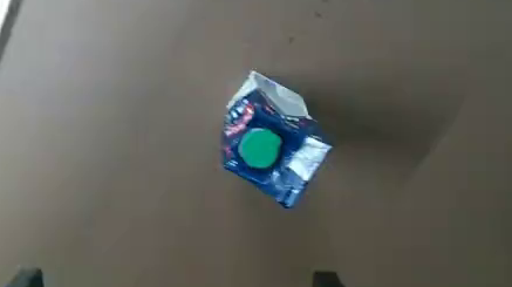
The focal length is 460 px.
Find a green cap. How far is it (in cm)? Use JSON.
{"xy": [260, 143], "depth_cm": 38.7}
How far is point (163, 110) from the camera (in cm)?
58.0
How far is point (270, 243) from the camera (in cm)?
60.8
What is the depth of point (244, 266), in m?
0.617
